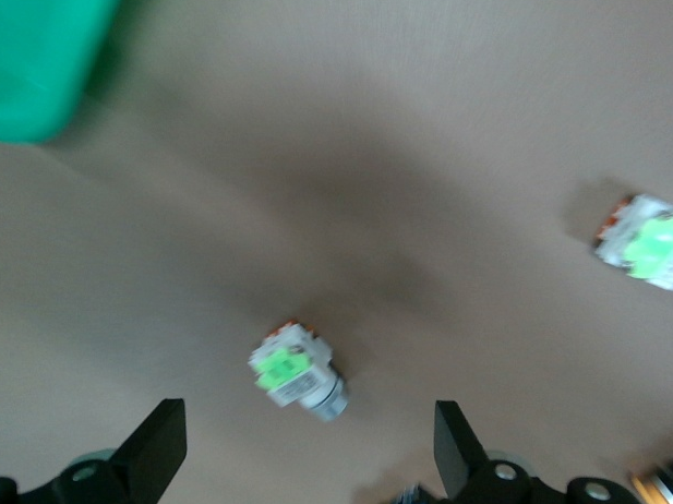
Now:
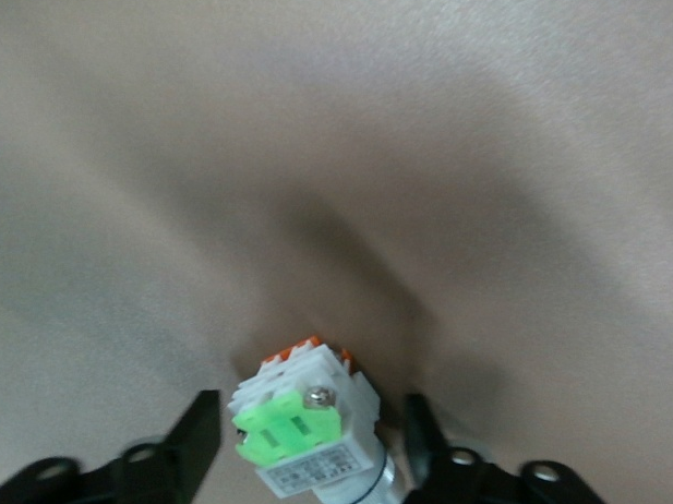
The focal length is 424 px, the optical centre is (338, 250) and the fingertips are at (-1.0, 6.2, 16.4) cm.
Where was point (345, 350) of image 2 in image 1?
[310, 325]
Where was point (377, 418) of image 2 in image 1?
[330, 358]
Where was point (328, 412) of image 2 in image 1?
[300, 356]
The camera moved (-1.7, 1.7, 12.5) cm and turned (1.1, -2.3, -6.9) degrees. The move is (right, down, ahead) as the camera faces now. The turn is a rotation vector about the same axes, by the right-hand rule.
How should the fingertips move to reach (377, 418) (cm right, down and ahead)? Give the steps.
Match in image 1: (330, 358)
Lens distortion: small
With the camera's turn undone = (330, 358) rotated by (-1.1, 2.3, 6.9) degrees = (334, 366)
Shift in y = 366 - 418 = -52 px
Pixels from centre = 366 - 250 = 116 px
Depth = (focal length * move down - pixels from centre * move ahead) / shift = (424 * 1.7 - 116 * 12.5) / (-52) = (720.8 - 1450) / (-52) = -729.2 / (-52) = 14.0 cm
Right of the camera = (x - centre x) * depth / focal length = (377 - 338) * 14.0 / 424 = 1.3 cm
Down from the camera = (y - centre y) * depth / focal length = (418 - 250) * 14.0 / 424 = 5.5 cm
Offset = (right, down, depth) - fingertips = (1.3, 5.5, 14.0) - (-1.0, 6.2, 16.4) = (2.3, -0.7, -2.4) cm
Between the fingers? maybe
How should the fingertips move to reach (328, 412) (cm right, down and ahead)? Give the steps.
Match in image 1: (300, 356)
Lens distortion: small
With the camera's turn undone = (300, 356) rotated by (-1.1, 2.3, 6.9) degrees = (304, 360)
Shift in y = 360 - 412 = -52 px
Pixels from centre = 360 - 250 = 110 px
Depth = (focal length * move down - pixels from centre * move ahead) / shift = (424 * 1.7 - 110 * 12.5) / (-52) = (720.8 - 1375) / (-52) = -654.2 / (-52) = 12.6 cm
Right of the camera = (x - centre x) * depth / focal length = (328 - 338) * 12.6 / 424 = -0.3 cm
Down from the camera = (y - centre y) * depth / focal length = (412 - 250) * 12.6 / 424 = 4.8 cm
Offset = (right, down, depth) - fingertips = (-0.3, 4.8, 12.6) - (-1.0, 6.2, 16.4) = (0.7, -1.4, -3.8) cm
Between the fingers? maybe
